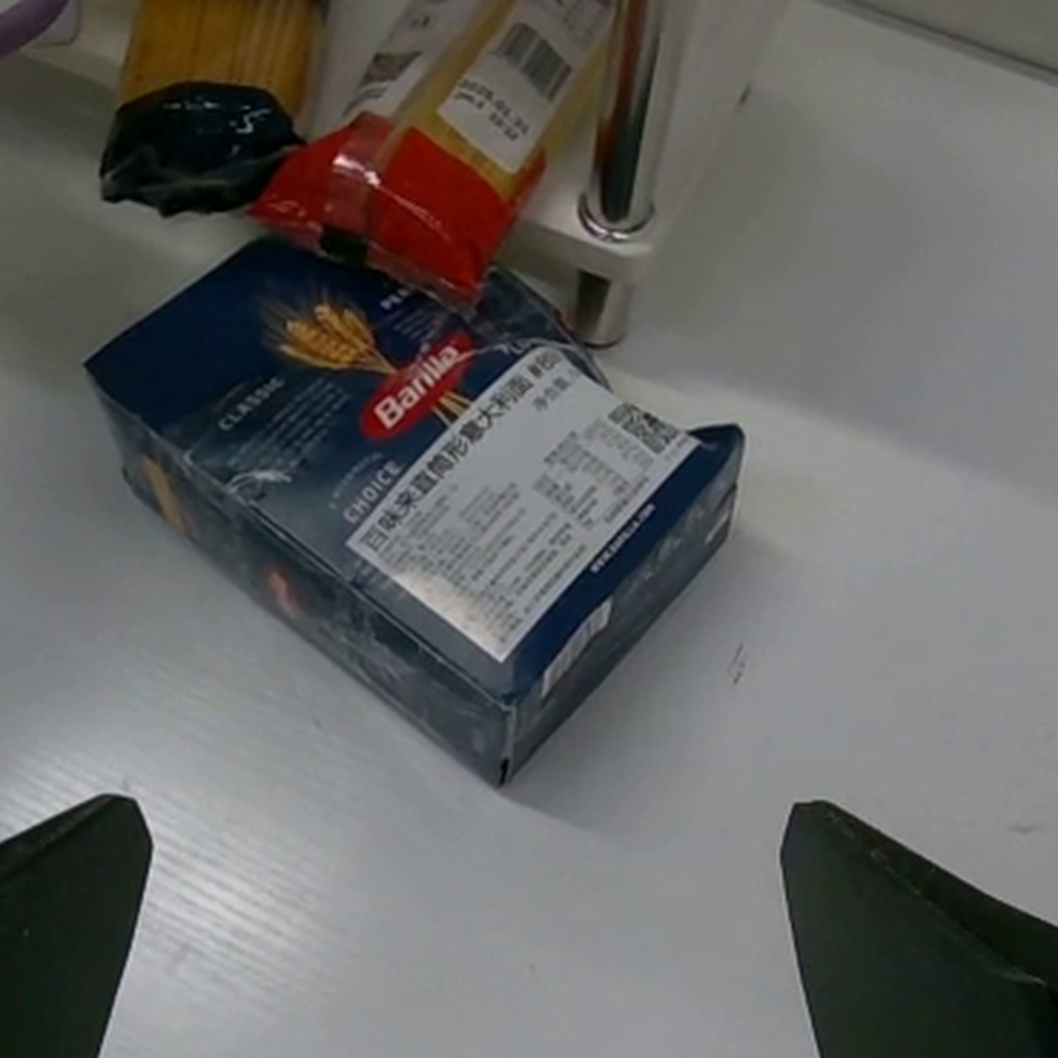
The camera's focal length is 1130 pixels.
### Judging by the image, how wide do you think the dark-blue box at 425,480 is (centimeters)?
20.5 cm

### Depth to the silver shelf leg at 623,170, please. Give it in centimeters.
39.8 cm

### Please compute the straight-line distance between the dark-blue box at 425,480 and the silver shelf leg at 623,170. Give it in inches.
5.4 in

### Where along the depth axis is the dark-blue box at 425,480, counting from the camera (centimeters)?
36.6 cm

